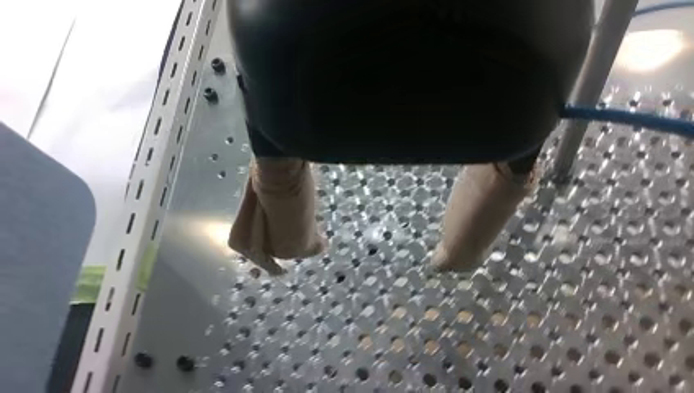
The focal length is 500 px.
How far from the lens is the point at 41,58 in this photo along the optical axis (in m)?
0.833

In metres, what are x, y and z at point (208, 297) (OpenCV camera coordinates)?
(-0.098, 0.058, 0.340)

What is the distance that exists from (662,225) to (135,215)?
0.592 metres

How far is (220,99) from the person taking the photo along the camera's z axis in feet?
1.336

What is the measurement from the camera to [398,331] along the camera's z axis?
306 millimetres

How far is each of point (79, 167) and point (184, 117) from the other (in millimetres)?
165

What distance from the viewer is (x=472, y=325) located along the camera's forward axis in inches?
11.78

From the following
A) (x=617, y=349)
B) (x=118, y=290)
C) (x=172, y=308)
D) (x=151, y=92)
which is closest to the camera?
(x=617, y=349)

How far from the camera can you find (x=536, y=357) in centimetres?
28.6

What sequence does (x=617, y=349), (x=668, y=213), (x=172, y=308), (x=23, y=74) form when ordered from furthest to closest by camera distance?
(x=23, y=74), (x=172, y=308), (x=668, y=213), (x=617, y=349)

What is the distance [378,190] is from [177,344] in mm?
170

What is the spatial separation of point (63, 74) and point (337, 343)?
742 millimetres

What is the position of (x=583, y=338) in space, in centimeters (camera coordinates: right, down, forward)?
(13.1, 7.2, 28.4)

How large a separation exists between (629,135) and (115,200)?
61.8cm

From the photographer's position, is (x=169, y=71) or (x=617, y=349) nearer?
(x=617, y=349)

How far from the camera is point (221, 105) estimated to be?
1.326 ft

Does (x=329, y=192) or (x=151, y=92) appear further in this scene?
(x=151, y=92)

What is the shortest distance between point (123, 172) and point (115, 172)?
1.4 cm

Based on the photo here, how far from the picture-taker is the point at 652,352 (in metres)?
0.275

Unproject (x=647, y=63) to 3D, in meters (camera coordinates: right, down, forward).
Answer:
(0.205, -0.104, 0.347)

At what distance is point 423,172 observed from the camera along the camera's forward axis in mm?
346

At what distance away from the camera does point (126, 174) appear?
693 millimetres

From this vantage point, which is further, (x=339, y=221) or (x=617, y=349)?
(x=339, y=221)
